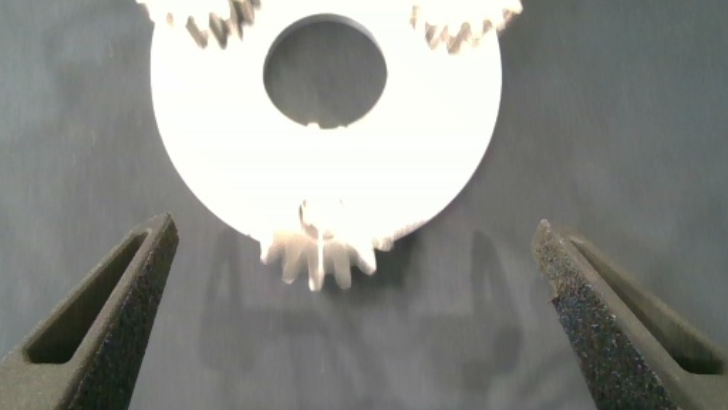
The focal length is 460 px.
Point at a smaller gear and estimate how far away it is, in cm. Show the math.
Pixel: (205, 10)
Edges: (151, 18), (253, 18)
Apparent span = 253 - 151 = 102 px
Physical span: about 3.8 cm
Distance from the camera = focal length * physical span / apparent span = 460 * 3.8 / 102 = 17.1 cm
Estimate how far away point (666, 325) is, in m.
0.088
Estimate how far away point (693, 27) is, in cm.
18.7
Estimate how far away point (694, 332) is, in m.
0.085
